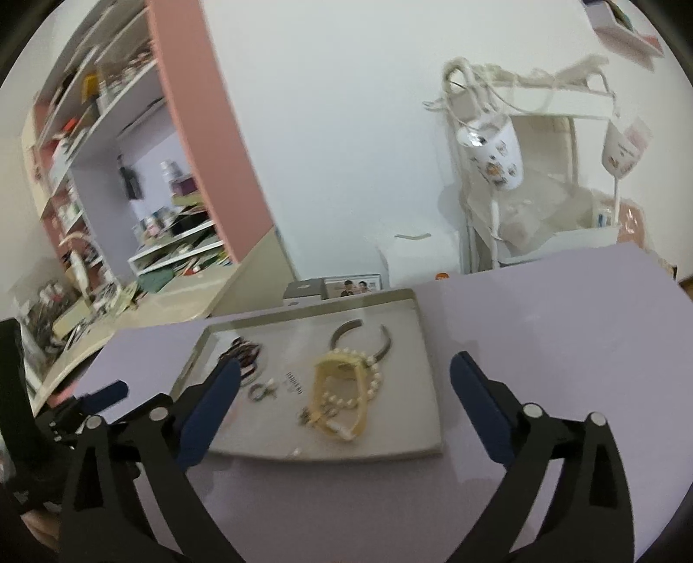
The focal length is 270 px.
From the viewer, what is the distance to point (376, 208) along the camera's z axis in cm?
75.5

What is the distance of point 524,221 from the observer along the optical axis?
0.393 metres

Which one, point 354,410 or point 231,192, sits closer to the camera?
point 354,410

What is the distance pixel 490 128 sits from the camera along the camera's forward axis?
12.36 inches

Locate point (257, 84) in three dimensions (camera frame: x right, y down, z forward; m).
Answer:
(-0.248, -0.555, 0.571)

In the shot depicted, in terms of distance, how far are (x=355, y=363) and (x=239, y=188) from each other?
0.606 m

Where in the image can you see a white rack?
(533,173)

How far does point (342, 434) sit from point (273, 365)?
0.140 metres

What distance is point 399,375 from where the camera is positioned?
23.9 centimetres

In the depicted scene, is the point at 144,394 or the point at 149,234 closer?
the point at 144,394

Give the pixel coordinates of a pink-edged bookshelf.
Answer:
(108, 143)

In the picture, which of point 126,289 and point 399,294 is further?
point 126,289

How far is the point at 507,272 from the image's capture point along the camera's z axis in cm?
31.2

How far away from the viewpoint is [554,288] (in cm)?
25.9

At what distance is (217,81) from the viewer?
53.4 centimetres

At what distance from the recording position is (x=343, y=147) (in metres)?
0.664

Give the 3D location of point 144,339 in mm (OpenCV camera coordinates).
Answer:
(-421, 120, 431)

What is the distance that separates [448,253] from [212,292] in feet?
2.022

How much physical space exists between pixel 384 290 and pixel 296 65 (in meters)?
0.659
